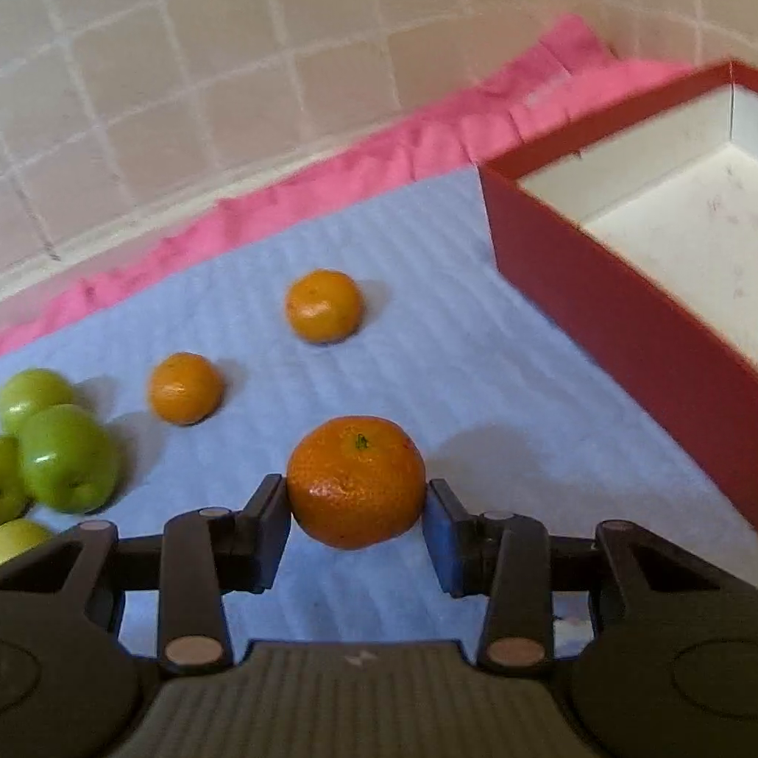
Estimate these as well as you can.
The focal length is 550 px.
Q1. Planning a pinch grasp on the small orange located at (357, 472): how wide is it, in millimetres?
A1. 34

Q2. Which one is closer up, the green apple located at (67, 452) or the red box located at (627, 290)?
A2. red box

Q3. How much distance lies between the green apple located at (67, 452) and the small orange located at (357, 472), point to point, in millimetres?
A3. 159

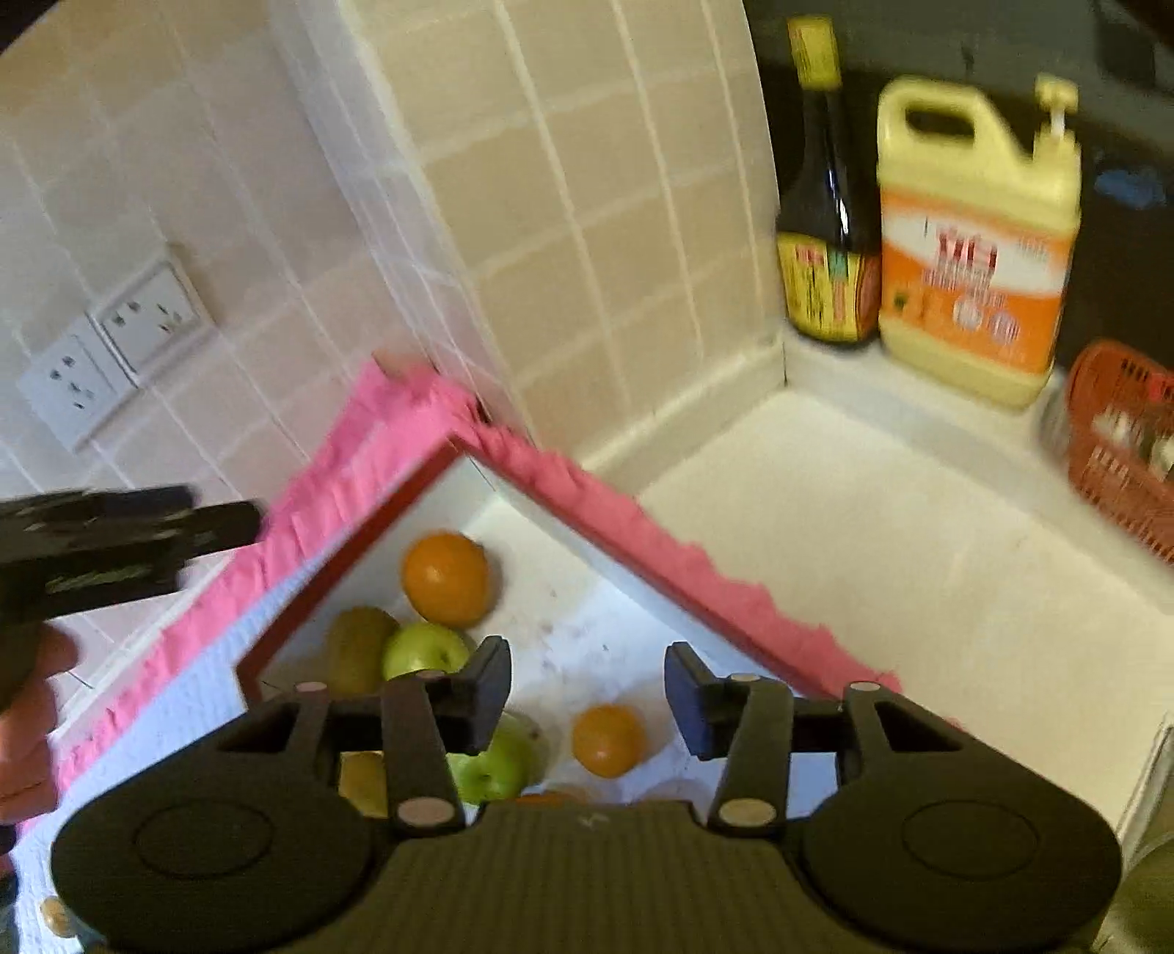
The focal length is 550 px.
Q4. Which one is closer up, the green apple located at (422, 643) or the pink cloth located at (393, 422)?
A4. green apple

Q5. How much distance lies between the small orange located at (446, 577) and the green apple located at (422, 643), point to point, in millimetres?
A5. 40

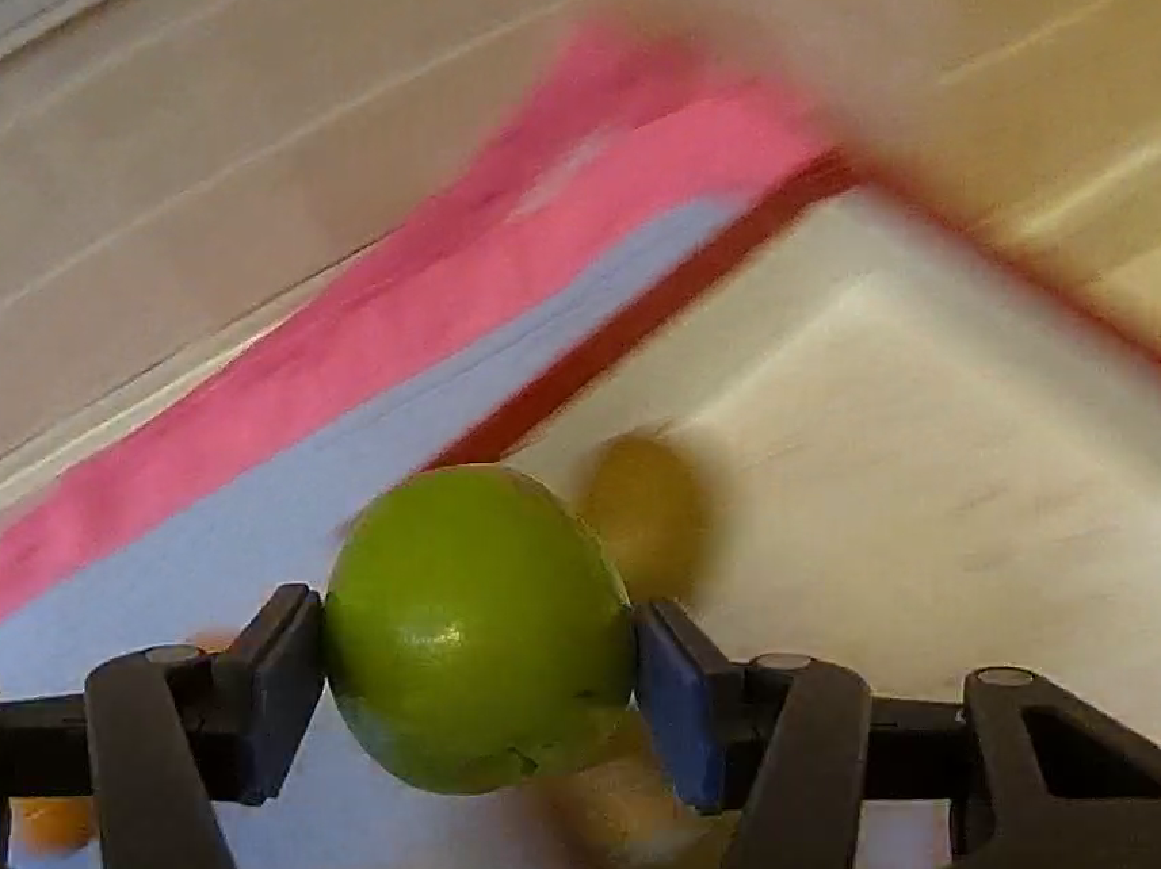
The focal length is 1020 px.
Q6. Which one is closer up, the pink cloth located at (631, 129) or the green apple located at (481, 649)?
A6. green apple

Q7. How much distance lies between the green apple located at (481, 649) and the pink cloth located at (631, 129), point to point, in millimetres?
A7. 397

